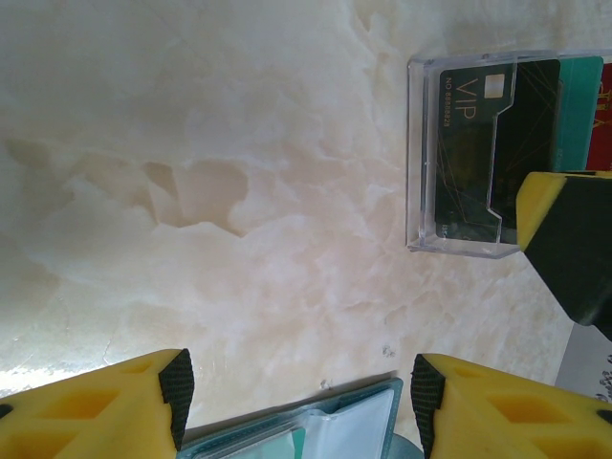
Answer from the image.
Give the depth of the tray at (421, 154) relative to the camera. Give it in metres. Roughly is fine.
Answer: About 0.22 m.
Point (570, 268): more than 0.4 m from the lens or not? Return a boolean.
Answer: False
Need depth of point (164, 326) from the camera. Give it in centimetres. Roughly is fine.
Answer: About 14 cm.
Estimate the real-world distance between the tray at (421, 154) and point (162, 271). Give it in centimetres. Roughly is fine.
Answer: About 16 cm.
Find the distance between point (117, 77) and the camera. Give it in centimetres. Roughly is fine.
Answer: About 11 cm.
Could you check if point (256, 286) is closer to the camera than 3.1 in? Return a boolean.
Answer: False
